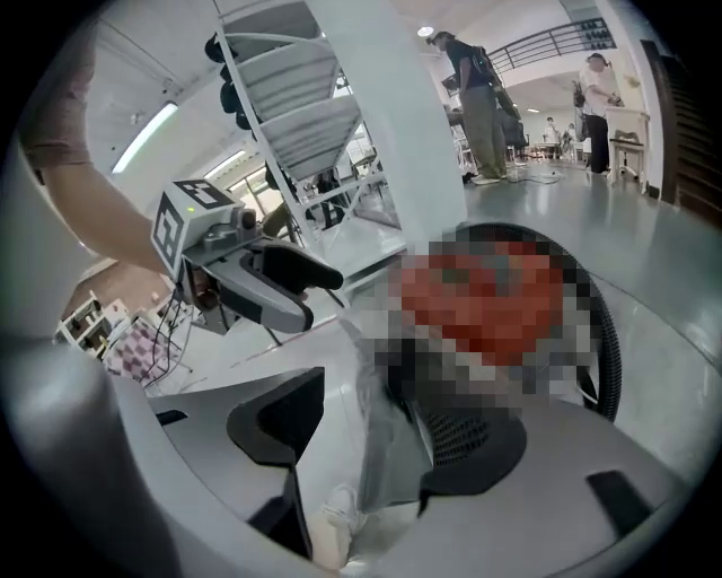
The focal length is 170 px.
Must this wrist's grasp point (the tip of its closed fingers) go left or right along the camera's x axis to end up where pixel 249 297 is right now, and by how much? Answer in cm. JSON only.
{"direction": "left", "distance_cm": 8.7}

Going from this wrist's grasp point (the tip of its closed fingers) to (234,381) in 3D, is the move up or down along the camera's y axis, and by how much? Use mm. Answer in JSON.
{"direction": "down", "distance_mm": 503}

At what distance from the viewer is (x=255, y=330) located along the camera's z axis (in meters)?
1.174

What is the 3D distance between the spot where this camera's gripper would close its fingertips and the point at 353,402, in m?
0.551

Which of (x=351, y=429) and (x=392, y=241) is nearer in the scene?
(x=351, y=429)

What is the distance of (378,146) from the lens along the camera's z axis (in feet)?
1.943

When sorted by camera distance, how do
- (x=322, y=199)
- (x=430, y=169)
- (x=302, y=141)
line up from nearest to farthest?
1. (x=430, y=169)
2. (x=322, y=199)
3. (x=302, y=141)

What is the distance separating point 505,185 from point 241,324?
2.664 meters

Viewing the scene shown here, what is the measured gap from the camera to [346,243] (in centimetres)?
140.5

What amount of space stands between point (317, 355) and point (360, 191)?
811 mm

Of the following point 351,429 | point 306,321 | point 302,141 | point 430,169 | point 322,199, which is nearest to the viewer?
point 306,321

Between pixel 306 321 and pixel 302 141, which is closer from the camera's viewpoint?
pixel 306 321

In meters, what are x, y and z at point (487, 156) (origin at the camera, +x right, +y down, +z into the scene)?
(1.145, -1.260, 1.185)

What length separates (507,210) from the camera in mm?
694

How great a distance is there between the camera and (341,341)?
2.642 feet

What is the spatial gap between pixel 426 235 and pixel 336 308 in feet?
2.178

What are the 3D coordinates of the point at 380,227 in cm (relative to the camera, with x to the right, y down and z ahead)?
(11.1, -53.9, 147.1)

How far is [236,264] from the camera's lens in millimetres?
130

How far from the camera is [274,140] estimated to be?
2.240 feet

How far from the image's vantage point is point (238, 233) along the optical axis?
0.146 metres

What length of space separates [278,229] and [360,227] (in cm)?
112.1

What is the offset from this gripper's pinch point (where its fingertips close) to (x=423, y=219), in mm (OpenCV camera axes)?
(226, -323, 525)

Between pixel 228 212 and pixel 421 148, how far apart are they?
2.144 ft

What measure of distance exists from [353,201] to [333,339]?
0.684 m

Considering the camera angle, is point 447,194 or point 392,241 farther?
point 392,241

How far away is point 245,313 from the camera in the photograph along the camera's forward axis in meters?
0.124

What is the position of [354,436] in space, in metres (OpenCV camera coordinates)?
(-0.043, 0.469, 0.435)
